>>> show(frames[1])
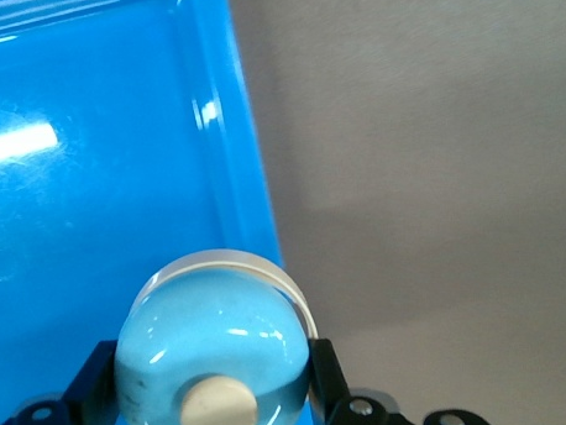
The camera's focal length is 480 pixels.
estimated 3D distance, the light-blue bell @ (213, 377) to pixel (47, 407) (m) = 0.04
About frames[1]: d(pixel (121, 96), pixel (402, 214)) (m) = 0.15
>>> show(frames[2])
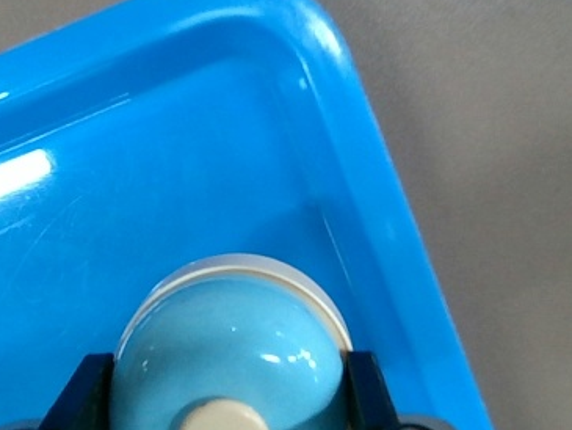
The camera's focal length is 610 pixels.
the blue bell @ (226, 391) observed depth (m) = 0.13
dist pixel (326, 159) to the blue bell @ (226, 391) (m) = 0.08
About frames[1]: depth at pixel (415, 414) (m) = 0.26
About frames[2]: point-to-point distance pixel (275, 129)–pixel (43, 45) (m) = 0.08
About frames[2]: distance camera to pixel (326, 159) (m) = 0.18
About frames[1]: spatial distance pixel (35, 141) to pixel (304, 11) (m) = 0.14
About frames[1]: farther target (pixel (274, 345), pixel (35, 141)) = pixel (35, 141)
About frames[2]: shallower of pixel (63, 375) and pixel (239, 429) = pixel (239, 429)
